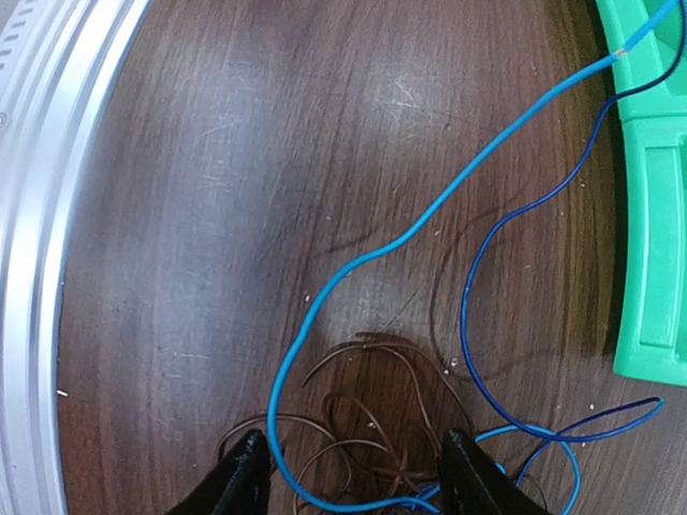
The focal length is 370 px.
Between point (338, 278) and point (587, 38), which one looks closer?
point (338, 278)

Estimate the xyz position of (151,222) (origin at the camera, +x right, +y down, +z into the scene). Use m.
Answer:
(-0.085, -0.014, 0.142)

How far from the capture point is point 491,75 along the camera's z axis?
158 millimetres

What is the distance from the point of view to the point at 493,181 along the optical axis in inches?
6.07

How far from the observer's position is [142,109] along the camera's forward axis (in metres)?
0.145

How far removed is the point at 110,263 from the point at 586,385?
238 mm

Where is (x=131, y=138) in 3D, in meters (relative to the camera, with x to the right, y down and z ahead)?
(-0.101, -0.054, 0.143)

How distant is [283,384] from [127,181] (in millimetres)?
114

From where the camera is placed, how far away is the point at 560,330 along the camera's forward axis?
0.152 meters

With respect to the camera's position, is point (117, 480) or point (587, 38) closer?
point (117, 480)

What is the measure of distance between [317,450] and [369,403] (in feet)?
0.102

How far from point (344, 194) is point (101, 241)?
4.43 inches

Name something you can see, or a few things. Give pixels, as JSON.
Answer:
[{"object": "dark cables", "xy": [365, 408]}, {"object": "blue cable", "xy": [288, 355]}]

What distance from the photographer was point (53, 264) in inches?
5.36

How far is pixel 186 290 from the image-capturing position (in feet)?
0.464

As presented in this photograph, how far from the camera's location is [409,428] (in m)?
0.144

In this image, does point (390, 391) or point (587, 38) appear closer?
point (390, 391)

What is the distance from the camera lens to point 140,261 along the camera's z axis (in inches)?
5.53
